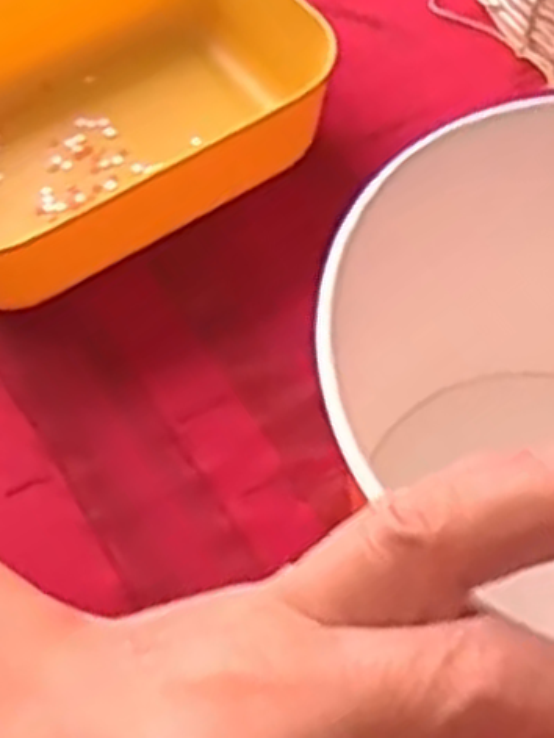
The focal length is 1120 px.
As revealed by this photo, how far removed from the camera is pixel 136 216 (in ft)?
1.428

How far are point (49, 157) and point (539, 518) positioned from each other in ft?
1.142

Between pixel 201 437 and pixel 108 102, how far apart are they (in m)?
0.184

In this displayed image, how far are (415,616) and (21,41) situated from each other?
1.234 ft

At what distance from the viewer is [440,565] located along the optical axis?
0.685ft

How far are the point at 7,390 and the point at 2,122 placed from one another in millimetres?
148

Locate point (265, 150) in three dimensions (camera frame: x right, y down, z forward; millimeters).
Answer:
(-5, -90, 456)

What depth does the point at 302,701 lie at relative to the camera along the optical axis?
8.03 inches

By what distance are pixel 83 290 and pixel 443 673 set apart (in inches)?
11.44

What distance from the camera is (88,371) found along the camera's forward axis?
44.0 centimetres

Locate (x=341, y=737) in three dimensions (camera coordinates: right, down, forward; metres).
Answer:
(0.010, 0.061, 0.203)

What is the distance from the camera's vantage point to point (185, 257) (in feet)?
1.523

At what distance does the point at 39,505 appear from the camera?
41.3 cm

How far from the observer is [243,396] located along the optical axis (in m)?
0.434

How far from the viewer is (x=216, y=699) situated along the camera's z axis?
0.207 meters

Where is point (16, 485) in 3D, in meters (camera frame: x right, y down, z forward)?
(-0.096, 0.042, 0.416)

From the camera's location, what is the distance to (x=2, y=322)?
17.80 inches

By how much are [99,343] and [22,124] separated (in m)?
0.136
